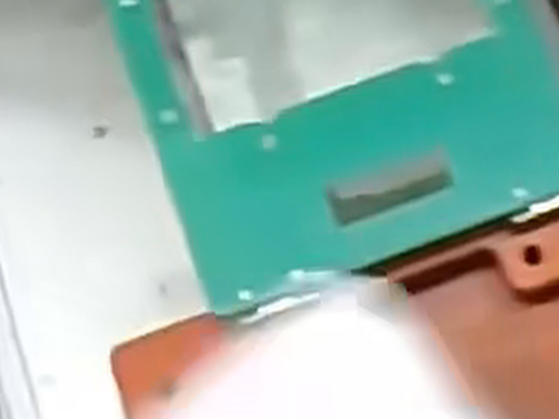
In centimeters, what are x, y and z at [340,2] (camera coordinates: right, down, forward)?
(2.3, -7.8, 52.1)

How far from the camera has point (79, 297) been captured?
20.07 inches

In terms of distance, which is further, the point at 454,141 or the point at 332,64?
the point at 332,64

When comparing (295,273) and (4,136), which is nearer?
(295,273)

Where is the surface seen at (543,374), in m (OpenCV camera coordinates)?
(0.083, 0.052, 0.434)

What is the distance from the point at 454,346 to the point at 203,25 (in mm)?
159

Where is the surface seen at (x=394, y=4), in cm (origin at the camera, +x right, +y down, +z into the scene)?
(4.3, -7.7, 52.0)

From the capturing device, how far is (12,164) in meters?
0.529

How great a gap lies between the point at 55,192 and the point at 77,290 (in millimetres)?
39

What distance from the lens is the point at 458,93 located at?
1.444ft

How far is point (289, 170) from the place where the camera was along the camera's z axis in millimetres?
436

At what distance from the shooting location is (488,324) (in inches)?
17.24

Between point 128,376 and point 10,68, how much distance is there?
0.542 ft

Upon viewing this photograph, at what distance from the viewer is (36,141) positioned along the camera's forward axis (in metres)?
0.531

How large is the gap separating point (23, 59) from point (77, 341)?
114 millimetres

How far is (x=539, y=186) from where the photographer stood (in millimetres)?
429

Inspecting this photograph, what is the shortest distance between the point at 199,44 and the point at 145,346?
5.17 inches

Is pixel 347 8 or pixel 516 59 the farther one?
pixel 347 8

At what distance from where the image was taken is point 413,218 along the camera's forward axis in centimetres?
43.2

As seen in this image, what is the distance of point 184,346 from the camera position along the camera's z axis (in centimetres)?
43.0

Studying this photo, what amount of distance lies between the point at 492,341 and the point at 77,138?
185 millimetres
